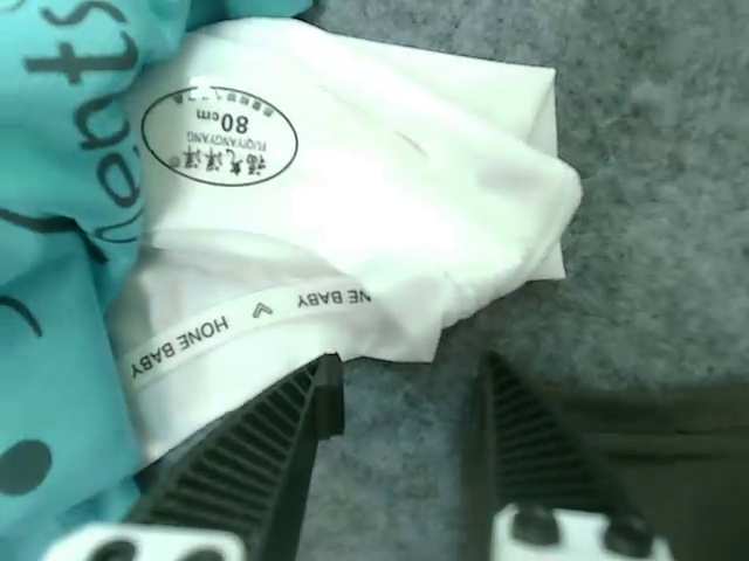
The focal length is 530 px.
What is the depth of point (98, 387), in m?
0.121
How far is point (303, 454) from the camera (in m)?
0.104
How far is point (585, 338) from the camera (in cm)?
15.1
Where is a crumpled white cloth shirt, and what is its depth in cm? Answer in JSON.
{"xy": [352, 199], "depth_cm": 12.0}
